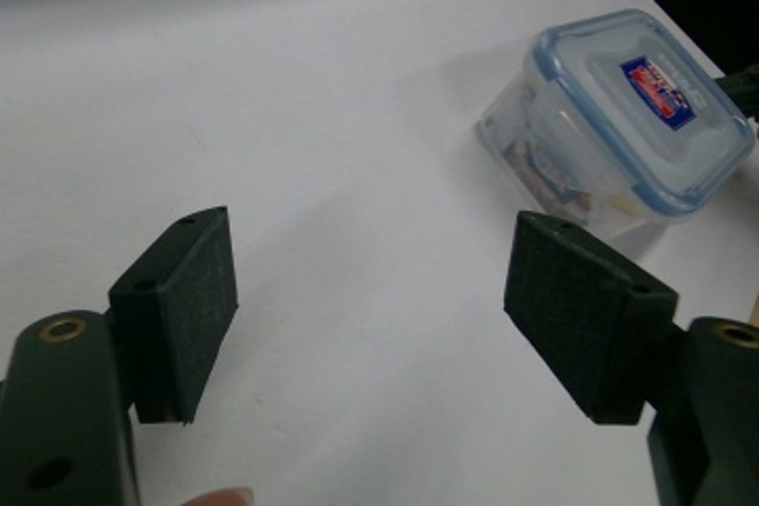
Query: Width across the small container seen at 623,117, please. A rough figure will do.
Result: It measures about 0.09 m.
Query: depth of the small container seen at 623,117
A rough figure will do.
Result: Maybe 0.18 m.
